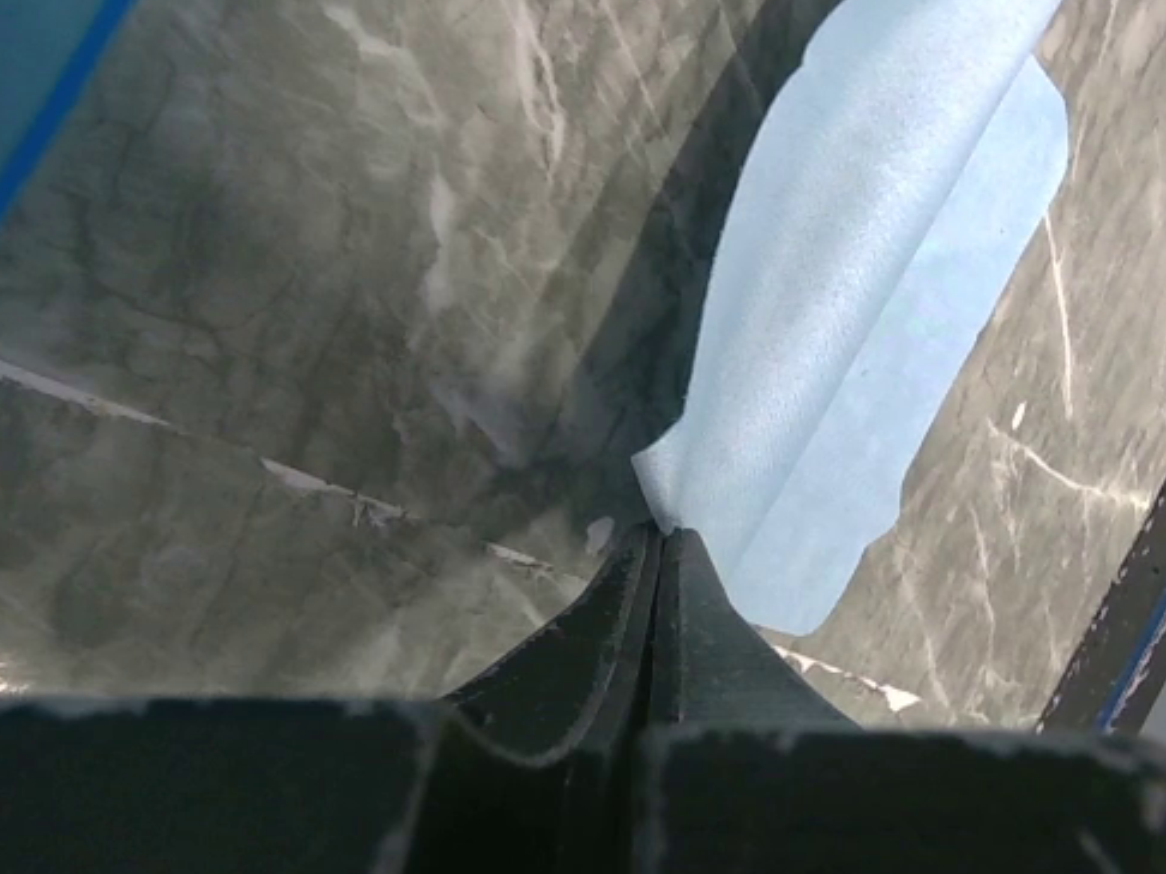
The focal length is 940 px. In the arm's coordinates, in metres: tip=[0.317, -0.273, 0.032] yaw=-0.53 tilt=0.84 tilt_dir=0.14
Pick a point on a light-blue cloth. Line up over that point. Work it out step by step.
Light-blue cloth: pixel (903, 174)
Where the gripper would land: (589, 502)
Gap right in the picture ≈ 0.051 m
Gap up in the picture ≈ 0.054 m
Picture right, in the arm's axes = (cos(yaw), sin(yaw)) = (cos(-0.53), sin(-0.53)) = (0.863, -0.506)
Picture up, in the arm's axes = (-sin(yaw), cos(yaw)) = (0.506, 0.863)
Move = gap right · picture right + gap up · picture up = 0.051 · (0.863, -0.506) + 0.054 · (0.506, 0.863) = (0.071, 0.021) m
Goal = tip + move = (0.317, -0.273) + (0.071, 0.021) = (0.388, -0.252) m
Length of the move = √(0.071² + 0.021²) = 0.074 m
Lined up before moving (within 0.02 m)? 0.074 ≥ 0.02, so no
